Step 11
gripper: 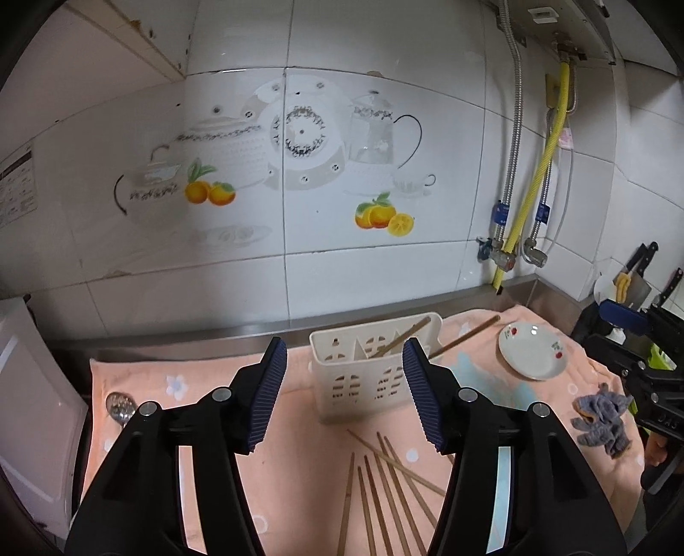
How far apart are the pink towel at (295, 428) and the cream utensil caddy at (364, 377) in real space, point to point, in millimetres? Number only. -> 144
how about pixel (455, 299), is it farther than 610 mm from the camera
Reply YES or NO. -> NO
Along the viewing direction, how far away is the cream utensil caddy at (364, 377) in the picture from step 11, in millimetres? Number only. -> 316
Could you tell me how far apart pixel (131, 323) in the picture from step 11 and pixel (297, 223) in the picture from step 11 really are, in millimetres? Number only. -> 314
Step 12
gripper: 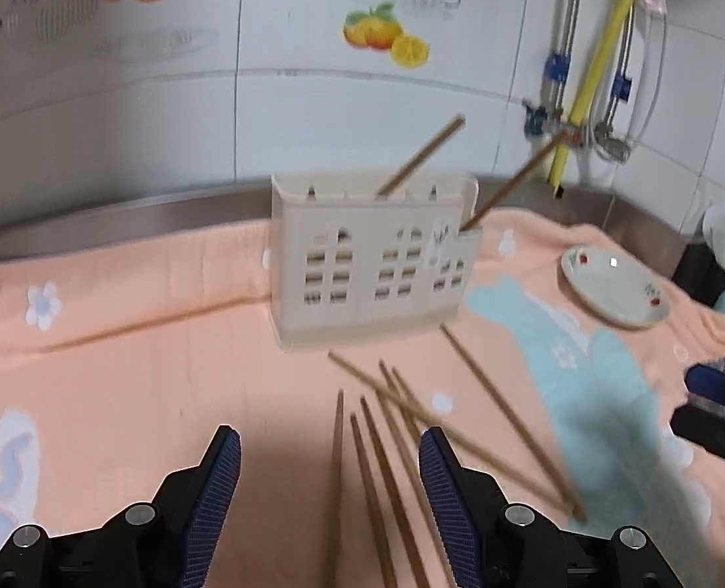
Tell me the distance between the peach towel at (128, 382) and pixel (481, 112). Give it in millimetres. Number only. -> 480
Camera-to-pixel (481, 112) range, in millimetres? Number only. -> 452
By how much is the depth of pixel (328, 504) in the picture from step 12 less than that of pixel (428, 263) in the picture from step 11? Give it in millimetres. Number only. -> 212
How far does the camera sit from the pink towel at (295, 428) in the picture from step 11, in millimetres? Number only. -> 345
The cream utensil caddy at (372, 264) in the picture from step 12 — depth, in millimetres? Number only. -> 332
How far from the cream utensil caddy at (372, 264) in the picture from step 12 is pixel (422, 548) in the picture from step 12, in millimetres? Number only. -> 219
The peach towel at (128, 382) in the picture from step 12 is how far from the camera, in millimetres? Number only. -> 293
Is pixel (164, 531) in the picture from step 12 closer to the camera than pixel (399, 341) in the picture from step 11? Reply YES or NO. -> YES
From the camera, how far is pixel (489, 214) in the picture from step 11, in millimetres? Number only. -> 447
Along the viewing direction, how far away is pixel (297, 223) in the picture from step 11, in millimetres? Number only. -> 342
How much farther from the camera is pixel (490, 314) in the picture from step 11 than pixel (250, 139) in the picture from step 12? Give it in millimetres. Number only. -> 160
